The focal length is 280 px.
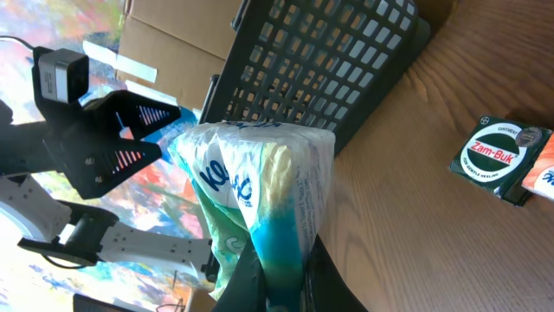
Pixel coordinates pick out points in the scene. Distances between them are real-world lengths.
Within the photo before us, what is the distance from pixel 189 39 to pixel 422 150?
74.6 centimetres

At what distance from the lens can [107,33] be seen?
92.8 cm

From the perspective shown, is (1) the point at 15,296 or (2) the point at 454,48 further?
(1) the point at 15,296

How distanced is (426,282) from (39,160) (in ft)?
1.412

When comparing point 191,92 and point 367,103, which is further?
point 191,92

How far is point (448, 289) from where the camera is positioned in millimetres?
260

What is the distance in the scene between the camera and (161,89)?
94.3 cm

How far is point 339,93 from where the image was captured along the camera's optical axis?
474 millimetres

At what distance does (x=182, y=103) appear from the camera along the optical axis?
3.154ft

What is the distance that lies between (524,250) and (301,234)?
24.6cm

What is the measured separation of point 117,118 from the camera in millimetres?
344

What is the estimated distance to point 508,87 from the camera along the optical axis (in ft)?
0.918

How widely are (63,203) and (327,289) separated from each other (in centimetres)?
60.5

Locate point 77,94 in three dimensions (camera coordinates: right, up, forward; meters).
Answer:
(-0.199, 0.060, 0.281)

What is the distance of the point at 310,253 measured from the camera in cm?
7.8

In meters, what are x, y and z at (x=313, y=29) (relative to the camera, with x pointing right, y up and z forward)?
(0.057, 0.180, 0.403)

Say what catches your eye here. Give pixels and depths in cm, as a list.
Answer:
- packet (259, 187): 6.6 cm

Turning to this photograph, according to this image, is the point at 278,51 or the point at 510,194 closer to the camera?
the point at 510,194
